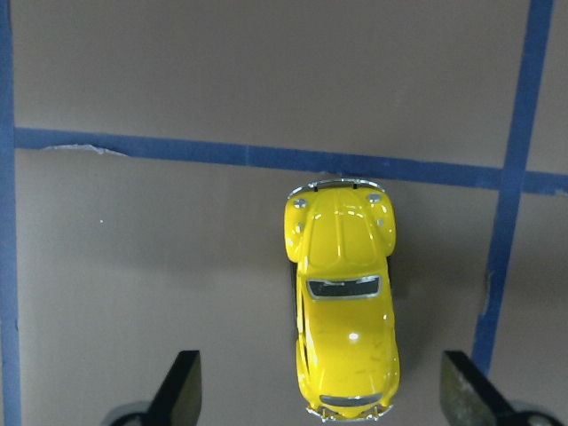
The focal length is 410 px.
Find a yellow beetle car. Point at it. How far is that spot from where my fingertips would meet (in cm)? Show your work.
Where the fingertips would meet: at (318, 361), depth ≈ 16.0 cm
Yellow beetle car: at (340, 230), depth ≈ 16.6 cm
Ahead = object depth - fingertip depth = 16.6 - 16.0 = 0.6 cm
Right of the fingertips ≈ 0.9 cm
Down from the fingertips ≈ -5.1 cm
Total distance = √(ahead² + right² + down²) = √(0.6² + 0.9² + (-5.1)²) = 5.2 cm
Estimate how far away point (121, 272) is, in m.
0.201
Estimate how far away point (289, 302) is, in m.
0.200
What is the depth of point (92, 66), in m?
0.187
